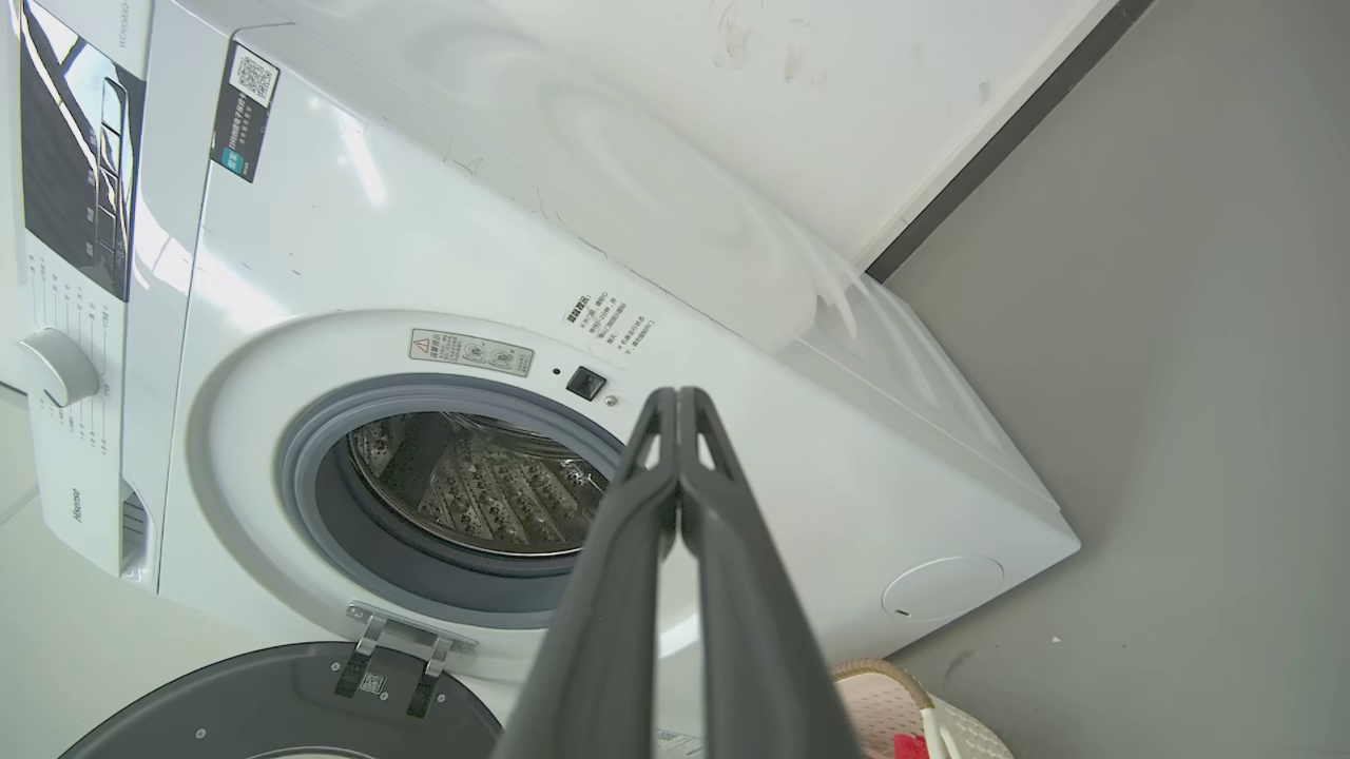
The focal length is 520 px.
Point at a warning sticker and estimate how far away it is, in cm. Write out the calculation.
Position in the image: (434, 346)
Edges: (411, 342), (531, 362)
Span in pixels = sqrt((531 - 411)^2 + (362 - 342)^2) = 122 px
Real span ≈ 8.3 cm
Depth = focal length * real span / span in pixels = 520 * 8.3 / 122 = 35.4 cm
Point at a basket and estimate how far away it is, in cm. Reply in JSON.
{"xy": [898, 715], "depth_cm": 49.0}
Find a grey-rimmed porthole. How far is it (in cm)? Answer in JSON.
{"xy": [447, 472], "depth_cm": 79.7}
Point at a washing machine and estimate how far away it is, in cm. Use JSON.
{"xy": [386, 256], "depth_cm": 30.0}
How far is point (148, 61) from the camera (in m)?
0.25
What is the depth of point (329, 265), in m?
0.30
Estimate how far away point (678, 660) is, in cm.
55.4
